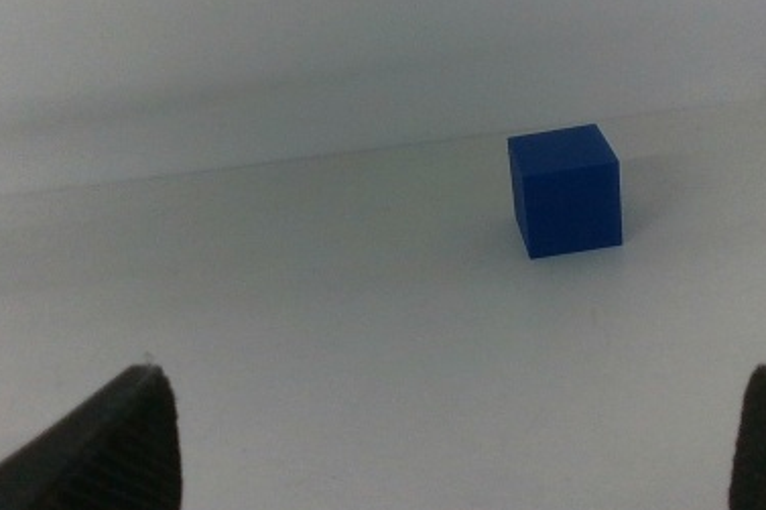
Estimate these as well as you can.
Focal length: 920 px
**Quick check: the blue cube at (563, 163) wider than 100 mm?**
no

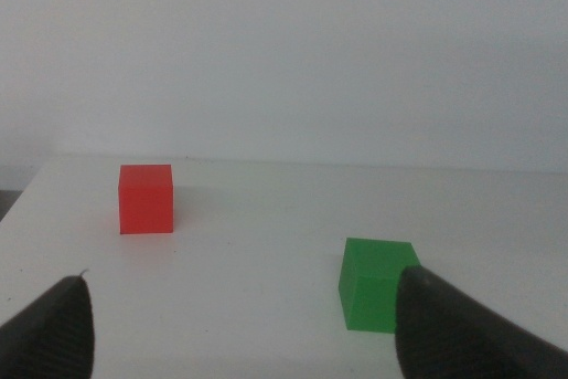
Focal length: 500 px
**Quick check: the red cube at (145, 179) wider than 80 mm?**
no

